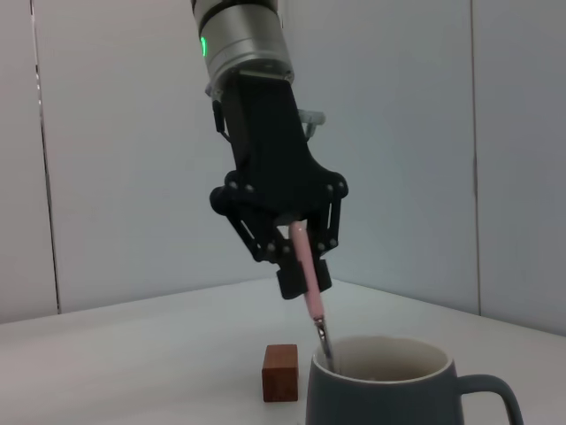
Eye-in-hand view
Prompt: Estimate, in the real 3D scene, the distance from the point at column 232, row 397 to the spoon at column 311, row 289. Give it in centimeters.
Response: about 18.8 cm

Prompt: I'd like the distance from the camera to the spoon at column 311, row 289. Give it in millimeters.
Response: about 337 mm

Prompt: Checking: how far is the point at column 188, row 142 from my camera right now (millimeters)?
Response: about 899 mm

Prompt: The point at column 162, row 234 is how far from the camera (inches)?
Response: about 35.0 in

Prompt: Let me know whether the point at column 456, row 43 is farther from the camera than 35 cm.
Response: yes

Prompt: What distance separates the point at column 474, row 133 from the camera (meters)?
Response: about 0.666 m

